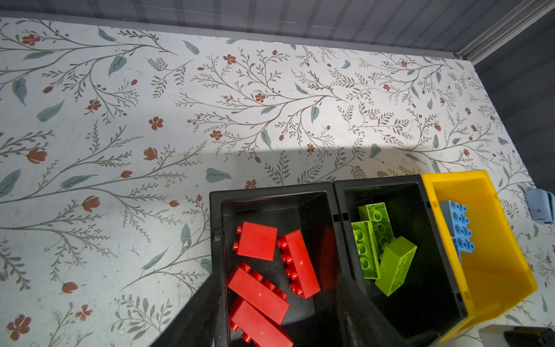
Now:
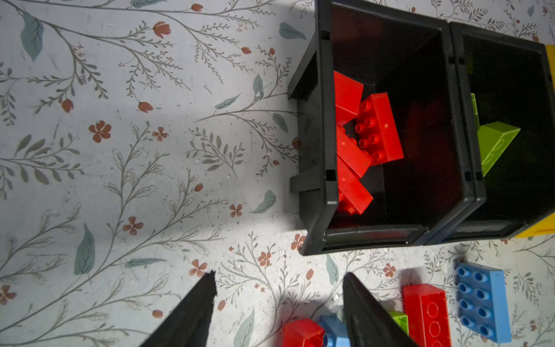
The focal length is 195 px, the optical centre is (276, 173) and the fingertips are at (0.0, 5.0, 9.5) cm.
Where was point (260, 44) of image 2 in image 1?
[188, 194]
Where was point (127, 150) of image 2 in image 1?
[47, 341]
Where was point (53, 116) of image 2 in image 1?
out of view
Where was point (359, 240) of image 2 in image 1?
out of view
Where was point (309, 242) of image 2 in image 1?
out of view
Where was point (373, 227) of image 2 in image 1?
out of view
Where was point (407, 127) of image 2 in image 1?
[323, 256]
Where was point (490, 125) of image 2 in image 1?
[395, 242]
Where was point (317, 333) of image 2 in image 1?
out of view
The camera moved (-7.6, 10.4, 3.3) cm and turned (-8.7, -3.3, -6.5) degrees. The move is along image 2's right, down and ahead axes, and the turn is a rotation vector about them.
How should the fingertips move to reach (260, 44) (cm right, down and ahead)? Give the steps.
In image 1: (188, 194)
Lens distortion: small, but non-square pixels can throw off triangulation
Depth by eye ~ 20.7 cm
Right of the camera ~ -1.7 cm
Down from the camera ~ -12.7 cm
From the fingertips = (right, down, depth) - fingertips = (-1.7, -12.7, 20.7) - (0.0, 5.0, 9.5) = (-1.7, -17.7, 11.2) cm
If I closed now, would that point be between the fingertips? no
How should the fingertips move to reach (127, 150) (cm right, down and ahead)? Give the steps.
In image 1: (47, 341)
Lens distortion: small, but non-square pixels can throw off triangulation
Depth by eye ~ 16.6 cm
Right of the camera ~ -12.7 cm
Down from the camera ~ -1.8 cm
From the fingertips = (right, down, depth) - fingertips = (-12.7, -1.8, 16.6) - (0.0, 5.0, 9.5) = (-12.7, -6.8, 7.1) cm
If I closed now, would that point be between the fingertips? no
